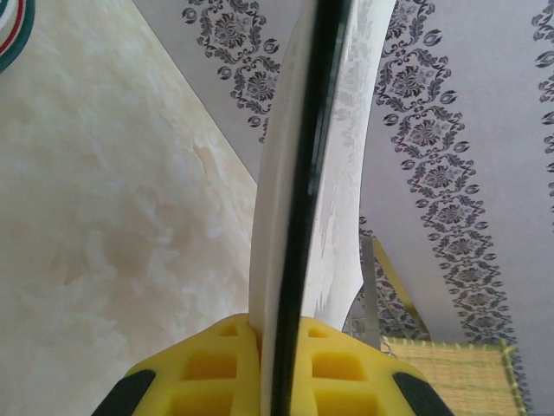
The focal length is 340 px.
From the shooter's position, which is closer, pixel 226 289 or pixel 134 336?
pixel 134 336

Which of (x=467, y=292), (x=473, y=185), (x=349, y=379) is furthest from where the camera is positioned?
(x=467, y=292)

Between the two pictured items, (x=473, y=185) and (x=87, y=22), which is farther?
(x=473, y=185)

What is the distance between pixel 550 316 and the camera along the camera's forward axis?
0.495 metres

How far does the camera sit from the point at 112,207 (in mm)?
239

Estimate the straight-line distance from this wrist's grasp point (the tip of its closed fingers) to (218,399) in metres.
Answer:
0.036

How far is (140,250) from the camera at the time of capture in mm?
249

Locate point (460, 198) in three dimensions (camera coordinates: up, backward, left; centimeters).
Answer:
(1.5, -39.7, -22.1)

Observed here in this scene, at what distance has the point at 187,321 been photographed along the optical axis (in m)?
0.269

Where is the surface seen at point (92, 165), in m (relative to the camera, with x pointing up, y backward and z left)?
(0.031, -0.233, 0.123)

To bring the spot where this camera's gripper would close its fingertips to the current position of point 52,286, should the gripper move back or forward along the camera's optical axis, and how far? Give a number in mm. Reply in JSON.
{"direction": "forward", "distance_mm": 96}

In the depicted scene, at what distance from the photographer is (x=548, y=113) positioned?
32.0 centimetres

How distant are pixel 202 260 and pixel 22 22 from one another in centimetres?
20.4

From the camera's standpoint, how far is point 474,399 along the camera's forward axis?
47.5cm

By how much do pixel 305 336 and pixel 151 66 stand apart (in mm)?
312

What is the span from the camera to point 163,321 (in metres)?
0.248

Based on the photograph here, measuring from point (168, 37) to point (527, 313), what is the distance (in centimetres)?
60.4

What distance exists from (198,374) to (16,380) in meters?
0.151

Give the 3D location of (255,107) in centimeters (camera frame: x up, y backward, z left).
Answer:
(11.2, -36.7, 1.7)

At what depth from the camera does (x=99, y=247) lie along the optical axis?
0.727 feet

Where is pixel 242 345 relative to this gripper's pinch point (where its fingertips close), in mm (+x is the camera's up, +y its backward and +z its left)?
(5, 20, 7)

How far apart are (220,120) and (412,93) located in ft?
0.665

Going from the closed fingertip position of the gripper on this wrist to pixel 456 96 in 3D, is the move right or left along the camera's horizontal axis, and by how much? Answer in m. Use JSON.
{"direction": "right", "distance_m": 0.178}

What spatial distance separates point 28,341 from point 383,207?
371 mm

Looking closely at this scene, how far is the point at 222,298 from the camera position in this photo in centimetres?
31.3

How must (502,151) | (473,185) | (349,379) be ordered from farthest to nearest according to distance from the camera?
1. (473,185)
2. (502,151)
3. (349,379)
